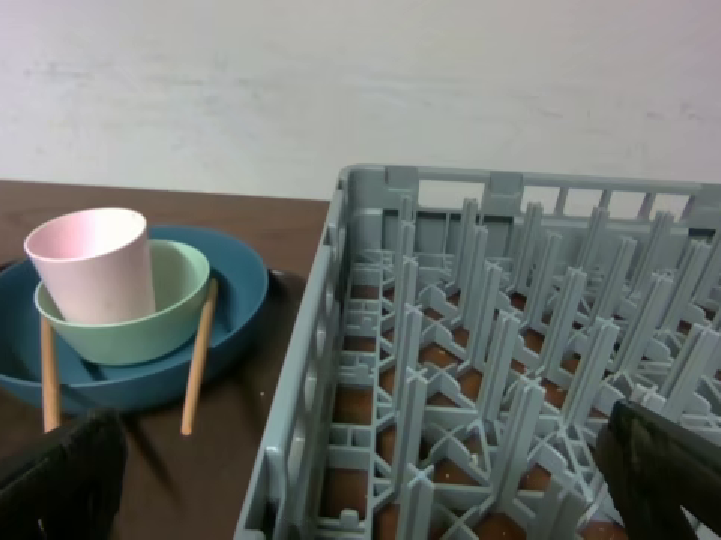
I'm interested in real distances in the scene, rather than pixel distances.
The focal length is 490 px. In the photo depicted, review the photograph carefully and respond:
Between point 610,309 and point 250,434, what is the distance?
0.974ft

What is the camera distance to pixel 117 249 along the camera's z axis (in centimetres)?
30.2

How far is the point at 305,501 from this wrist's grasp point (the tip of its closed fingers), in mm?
140

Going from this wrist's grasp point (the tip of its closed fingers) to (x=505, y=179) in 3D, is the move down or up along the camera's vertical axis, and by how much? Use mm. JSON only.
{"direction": "up", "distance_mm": 116}

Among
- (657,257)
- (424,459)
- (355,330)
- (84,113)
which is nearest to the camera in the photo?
(424,459)

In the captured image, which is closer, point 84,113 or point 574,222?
point 574,222

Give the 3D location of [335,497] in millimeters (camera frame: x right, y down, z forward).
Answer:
(-14, 123, 263)

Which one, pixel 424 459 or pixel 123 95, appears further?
pixel 123 95

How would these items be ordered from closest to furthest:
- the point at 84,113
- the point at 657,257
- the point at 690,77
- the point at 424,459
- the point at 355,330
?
the point at 424,459
the point at 355,330
the point at 657,257
the point at 690,77
the point at 84,113

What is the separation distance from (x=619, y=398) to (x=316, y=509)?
0.662 ft

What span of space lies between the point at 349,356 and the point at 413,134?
324 mm

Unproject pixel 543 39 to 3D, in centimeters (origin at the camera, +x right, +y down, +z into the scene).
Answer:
(19.7, -24.9, 52.4)

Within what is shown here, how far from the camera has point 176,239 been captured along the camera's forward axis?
417mm

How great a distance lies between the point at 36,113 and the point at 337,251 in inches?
19.27

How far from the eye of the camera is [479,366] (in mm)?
345

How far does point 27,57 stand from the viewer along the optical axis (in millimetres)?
556

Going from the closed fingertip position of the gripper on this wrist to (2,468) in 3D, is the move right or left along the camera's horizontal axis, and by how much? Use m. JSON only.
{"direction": "left", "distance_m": 0.048}

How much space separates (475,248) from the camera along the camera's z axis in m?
0.393

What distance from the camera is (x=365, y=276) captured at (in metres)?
0.452

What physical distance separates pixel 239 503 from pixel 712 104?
0.630m

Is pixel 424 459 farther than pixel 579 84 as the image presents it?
No

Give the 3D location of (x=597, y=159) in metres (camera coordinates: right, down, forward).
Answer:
(0.284, -0.133, 0.586)

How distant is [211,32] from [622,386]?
526 millimetres

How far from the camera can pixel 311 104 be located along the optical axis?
1.857 feet

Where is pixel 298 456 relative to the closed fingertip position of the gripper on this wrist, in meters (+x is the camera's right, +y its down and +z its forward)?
(-0.024, 0.042, 0.104)

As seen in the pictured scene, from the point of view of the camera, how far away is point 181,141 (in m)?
0.596

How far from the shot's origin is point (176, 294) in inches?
14.67
